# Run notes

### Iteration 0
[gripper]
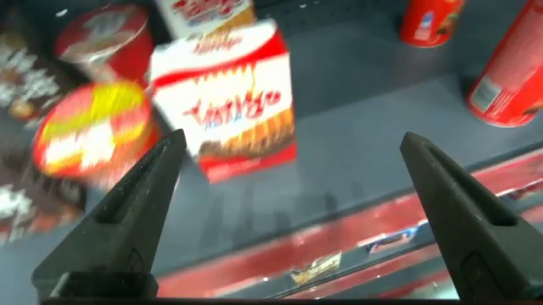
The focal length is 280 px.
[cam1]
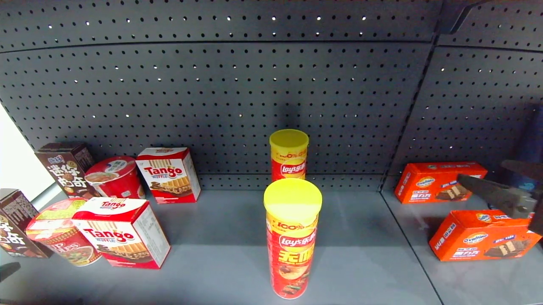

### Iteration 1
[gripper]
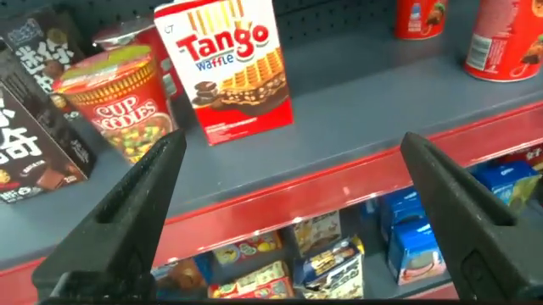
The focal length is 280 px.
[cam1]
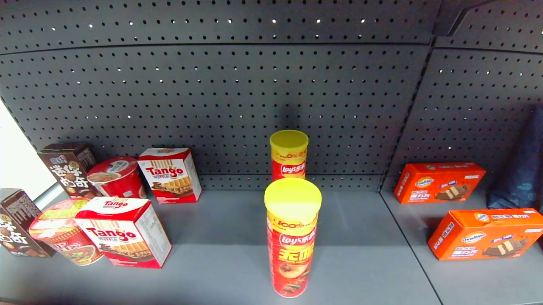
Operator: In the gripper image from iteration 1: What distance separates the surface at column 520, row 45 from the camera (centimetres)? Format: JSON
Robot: {"result_cm": 26.8}
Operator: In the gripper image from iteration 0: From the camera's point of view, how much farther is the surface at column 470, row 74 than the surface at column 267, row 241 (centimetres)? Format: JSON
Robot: {"result_cm": 8.4}
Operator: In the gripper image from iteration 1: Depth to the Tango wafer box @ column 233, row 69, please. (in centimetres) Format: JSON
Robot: {"result_cm": 25.9}
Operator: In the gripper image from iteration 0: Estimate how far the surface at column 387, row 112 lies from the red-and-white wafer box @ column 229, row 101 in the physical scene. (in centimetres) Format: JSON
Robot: {"result_cm": 20.8}
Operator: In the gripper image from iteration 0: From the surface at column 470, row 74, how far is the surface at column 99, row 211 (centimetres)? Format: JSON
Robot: {"result_cm": 42.3}
